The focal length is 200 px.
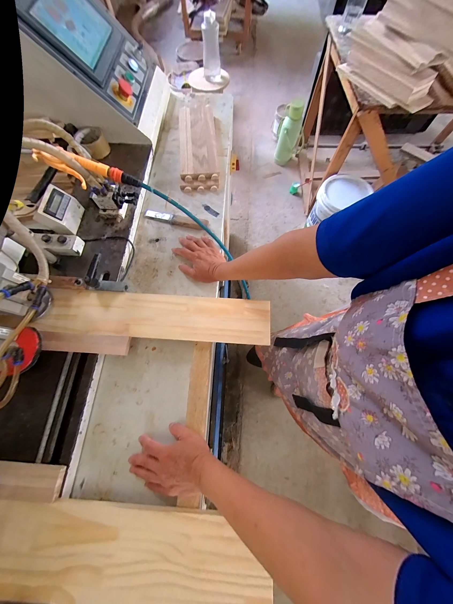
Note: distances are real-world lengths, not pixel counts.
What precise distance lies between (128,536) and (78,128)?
976mm

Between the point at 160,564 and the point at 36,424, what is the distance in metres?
0.33

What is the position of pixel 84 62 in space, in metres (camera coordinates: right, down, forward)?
(-0.365, -0.616, 0.513)

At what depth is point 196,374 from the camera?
41.7 cm

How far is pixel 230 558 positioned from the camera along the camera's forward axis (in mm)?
321

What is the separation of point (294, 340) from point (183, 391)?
32.6 centimetres

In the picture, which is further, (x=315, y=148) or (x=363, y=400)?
(x=315, y=148)

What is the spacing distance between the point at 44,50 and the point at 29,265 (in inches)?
19.28

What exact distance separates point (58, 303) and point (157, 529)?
475 millimetres

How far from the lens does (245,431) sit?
1070 mm

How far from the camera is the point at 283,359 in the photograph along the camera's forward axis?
0.60 metres

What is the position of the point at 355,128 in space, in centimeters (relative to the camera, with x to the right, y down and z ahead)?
(68.2, -91.8, 105.7)

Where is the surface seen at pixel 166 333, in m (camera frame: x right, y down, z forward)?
(-0.130, 0.068, 0.433)

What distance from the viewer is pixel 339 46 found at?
1.11 meters

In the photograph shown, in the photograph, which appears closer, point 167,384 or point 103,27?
point 167,384

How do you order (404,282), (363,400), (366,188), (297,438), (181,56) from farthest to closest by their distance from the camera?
1. (181,56)
2. (366,188)
3. (297,438)
4. (363,400)
5. (404,282)

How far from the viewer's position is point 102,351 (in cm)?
42.4

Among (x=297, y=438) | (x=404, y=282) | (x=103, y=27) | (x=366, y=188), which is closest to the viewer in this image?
(x=404, y=282)

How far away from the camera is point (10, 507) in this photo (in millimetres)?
334

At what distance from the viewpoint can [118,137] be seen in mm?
621

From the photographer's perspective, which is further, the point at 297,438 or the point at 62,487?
the point at 297,438

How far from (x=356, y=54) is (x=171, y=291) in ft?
4.49

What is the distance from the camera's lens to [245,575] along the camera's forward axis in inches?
12.36
